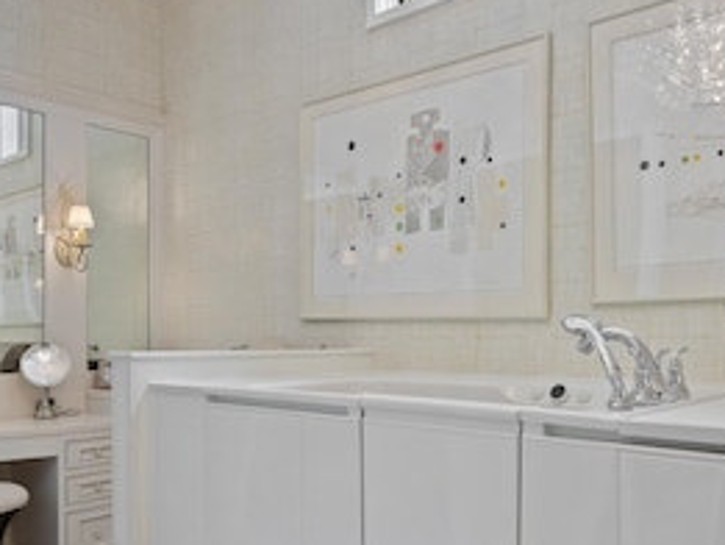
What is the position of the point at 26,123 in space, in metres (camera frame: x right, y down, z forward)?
(-1.55, -0.67, 3.87)

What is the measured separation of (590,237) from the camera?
8.06ft

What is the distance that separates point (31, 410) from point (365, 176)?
1.95 metres

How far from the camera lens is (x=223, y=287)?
3.88 metres

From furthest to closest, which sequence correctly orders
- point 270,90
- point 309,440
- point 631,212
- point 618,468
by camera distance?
point 270,90 > point 631,212 > point 309,440 > point 618,468

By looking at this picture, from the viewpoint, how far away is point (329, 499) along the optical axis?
5.90 ft

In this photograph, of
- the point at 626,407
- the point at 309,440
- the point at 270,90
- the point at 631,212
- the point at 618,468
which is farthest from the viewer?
the point at 270,90

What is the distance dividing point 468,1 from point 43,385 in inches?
97.2

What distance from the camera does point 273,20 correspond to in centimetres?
371

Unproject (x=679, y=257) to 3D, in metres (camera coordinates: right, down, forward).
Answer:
(0.93, -0.04, 2.25)

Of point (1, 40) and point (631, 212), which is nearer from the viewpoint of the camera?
point (631, 212)

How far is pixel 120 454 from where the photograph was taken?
7.75 feet

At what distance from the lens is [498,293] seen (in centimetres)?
267

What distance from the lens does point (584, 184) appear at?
2487 millimetres

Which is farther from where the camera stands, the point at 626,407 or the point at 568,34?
the point at 568,34

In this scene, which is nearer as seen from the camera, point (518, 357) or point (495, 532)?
point (495, 532)

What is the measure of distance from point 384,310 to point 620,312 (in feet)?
3.23

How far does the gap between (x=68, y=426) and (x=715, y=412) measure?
2824mm

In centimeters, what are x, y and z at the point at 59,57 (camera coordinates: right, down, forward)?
(-143, -100, 398)

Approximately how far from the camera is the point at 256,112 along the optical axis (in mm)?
3764

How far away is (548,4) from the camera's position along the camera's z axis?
2.64m

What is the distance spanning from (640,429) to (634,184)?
1252mm

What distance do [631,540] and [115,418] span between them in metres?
1.67
